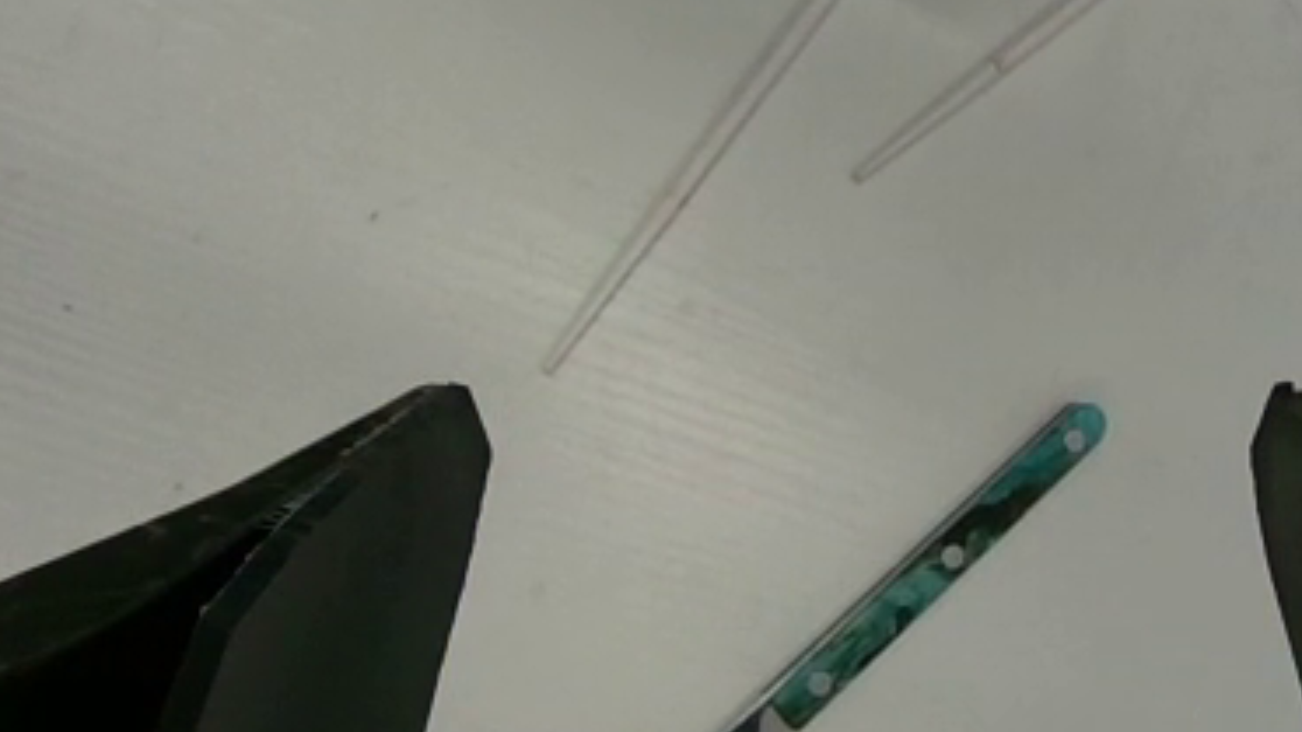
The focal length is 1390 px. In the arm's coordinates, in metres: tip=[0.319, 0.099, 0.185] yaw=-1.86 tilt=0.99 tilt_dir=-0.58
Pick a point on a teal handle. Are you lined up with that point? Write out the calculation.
Teal handle: at (1069, 439)
Where the gripper would land if lowered straight down: (548, 370)
Error right in the picture ≈ 0.136 m
Error up in the picture ≈ -0.020 m
Picture right, in the arm's axes = (cos(yaw), sin(yaw)) = (cos(-1.86), sin(-1.86)) = (-0.285, -0.958)
Picture up, in the arm's axes = (-sin(yaw), cos(yaw)) = (0.958, -0.285)
Move = error right * picture right + error up * picture up = 0.136 * (-0.285, -0.958) + (-0.020) * (0.958, -0.285) = (-0.058, -0.125) m
Target = tip + move = (0.319, 0.099) + (-0.058, -0.125) = (0.261, -0.026) m
Length of the move = sqrt((-0.058)^2 + (-0.125)^2) = 0.138 m
Lined up (within 0.02 m)? 0.138 >= 0.02, so no
